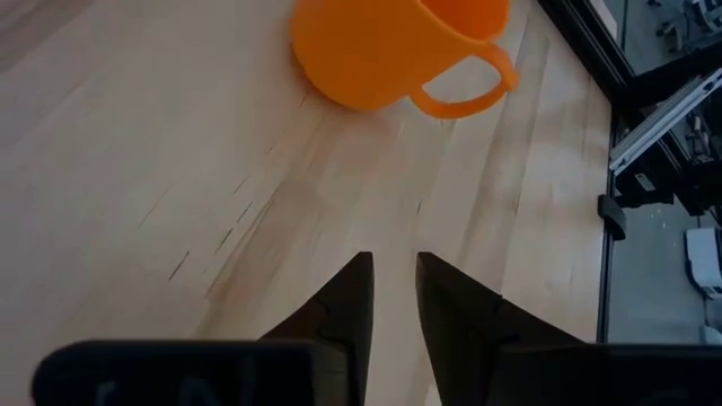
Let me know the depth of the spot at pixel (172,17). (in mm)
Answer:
175 mm.
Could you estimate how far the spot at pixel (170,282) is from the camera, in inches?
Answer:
6.1 in.
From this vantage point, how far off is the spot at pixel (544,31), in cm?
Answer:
41.6 cm.
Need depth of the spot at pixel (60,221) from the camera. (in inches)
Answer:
5.4 in.
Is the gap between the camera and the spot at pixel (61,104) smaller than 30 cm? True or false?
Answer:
True.
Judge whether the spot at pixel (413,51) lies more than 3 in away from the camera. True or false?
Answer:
True.
